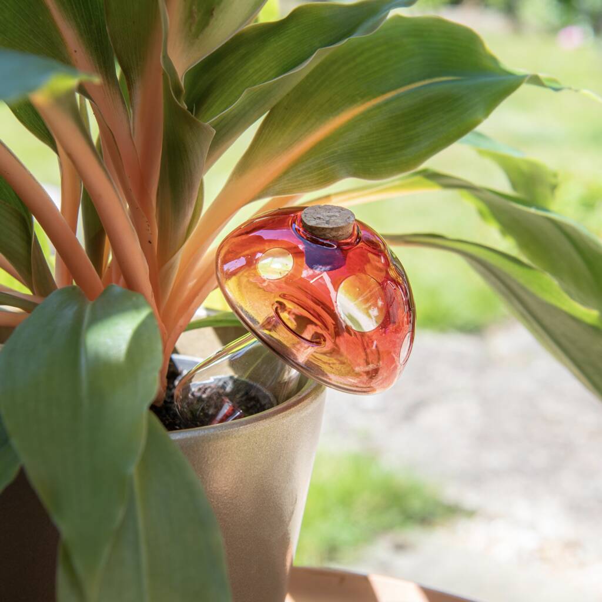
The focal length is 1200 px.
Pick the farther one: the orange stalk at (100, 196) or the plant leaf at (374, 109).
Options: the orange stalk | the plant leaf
the plant leaf
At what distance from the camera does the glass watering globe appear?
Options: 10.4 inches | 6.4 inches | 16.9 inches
16.9 inches
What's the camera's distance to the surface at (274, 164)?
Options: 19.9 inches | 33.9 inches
19.9 inches
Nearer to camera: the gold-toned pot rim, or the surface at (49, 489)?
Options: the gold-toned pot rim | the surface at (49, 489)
the surface at (49, 489)
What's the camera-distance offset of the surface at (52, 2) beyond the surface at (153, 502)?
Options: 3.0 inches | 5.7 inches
3.0 inches
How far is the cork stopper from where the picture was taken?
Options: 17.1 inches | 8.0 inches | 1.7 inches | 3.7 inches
17.1 inches
